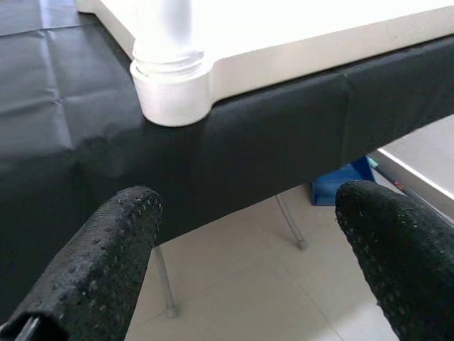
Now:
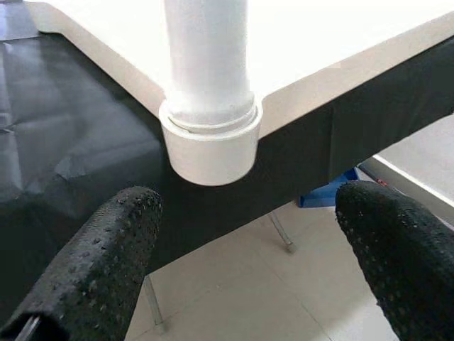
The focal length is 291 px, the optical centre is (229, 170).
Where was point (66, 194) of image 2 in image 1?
[106, 157]
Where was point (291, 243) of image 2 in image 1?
[302, 239]
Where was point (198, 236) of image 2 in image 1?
[216, 209]
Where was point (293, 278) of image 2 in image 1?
[303, 274]
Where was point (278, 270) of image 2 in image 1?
[288, 265]
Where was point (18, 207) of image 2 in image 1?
[66, 164]
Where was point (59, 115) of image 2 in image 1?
[100, 91]
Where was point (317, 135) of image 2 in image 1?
[332, 122]
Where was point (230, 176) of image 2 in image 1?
moved
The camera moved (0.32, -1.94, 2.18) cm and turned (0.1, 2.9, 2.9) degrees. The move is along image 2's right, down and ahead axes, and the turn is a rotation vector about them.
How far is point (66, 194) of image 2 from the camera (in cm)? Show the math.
In image 1: (106, 157)
Lens distortion: small
Without the rotation = (106, 157) rotated by (-0.1, -2.9, -2.9) degrees = (88, 164)
Shift in y = 164 - 194 = -30 px
Pixels from centre = 164 - 170 = -6 px
Depth = (focal length * move down - pixels from centre * move ahead) / shift = (291 * (-1.94) - (-6) * 2.18) / (-30) = (-564.54 - (-13.08)) / (-30) = -551.46 / (-30) = 18.4 cm
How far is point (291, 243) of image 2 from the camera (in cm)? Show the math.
In image 1: (302, 239)
Lens distortion: small
Without the rotation = (302, 239) rotated by (-0.1, -2.9, -2.9) degrees = (290, 235)
Shift in y = 235 - 243 = -8 px, too small to triangulate
Depth by eye ≈ 92.7 cm
